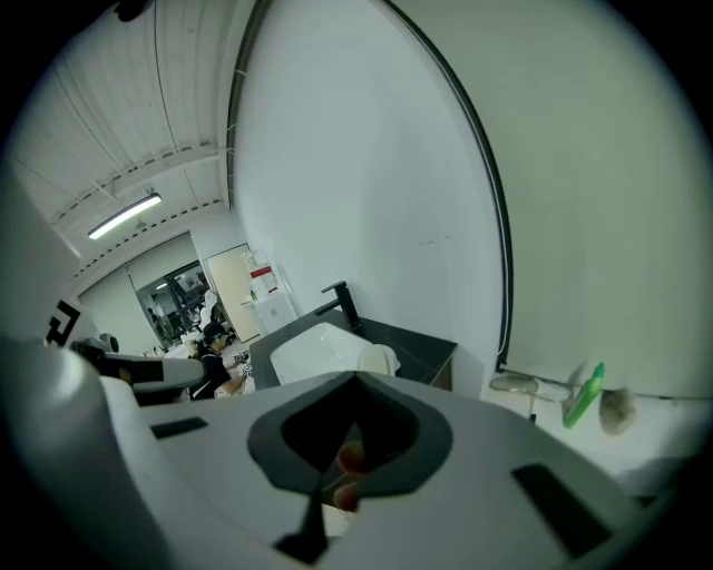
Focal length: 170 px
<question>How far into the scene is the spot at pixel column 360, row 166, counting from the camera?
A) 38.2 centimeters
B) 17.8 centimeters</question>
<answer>A</answer>
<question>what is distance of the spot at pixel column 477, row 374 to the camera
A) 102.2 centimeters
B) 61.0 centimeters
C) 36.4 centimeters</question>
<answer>C</answer>
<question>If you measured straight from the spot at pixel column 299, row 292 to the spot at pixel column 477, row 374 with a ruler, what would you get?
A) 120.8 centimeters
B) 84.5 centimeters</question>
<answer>A</answer>
